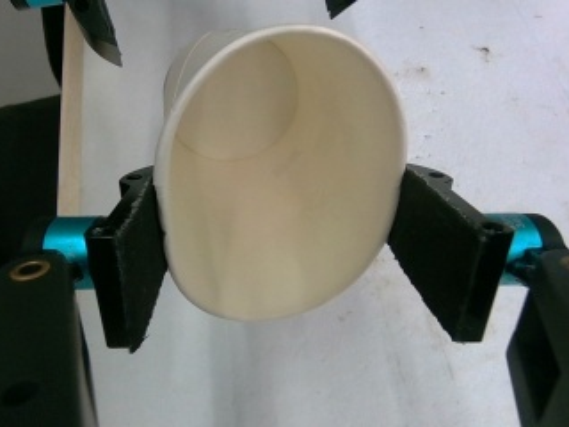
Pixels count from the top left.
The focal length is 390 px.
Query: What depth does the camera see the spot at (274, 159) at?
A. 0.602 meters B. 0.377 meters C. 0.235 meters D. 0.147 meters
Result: D.
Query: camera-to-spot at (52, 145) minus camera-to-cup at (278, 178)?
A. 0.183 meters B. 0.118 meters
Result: A.
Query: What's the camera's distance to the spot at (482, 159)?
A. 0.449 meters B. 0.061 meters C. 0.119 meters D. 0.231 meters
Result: D.
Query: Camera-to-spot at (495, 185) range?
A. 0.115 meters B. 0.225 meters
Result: B.
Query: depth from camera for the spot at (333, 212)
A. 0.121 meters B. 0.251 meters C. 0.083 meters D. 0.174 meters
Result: A.
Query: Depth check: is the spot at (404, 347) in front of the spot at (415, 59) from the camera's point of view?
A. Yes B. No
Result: A.
